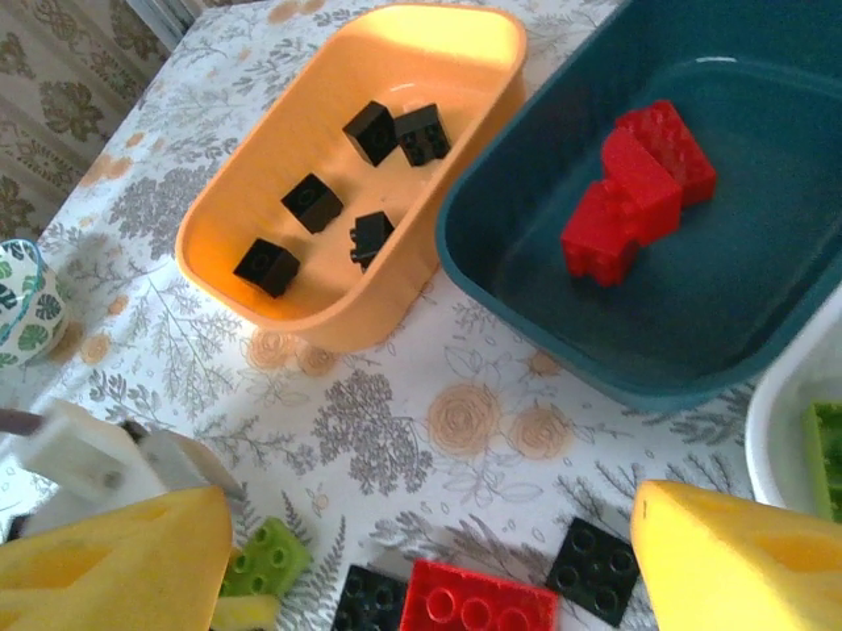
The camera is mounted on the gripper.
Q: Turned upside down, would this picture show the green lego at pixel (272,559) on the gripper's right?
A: Yes.
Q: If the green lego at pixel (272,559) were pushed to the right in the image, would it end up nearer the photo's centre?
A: Yes.
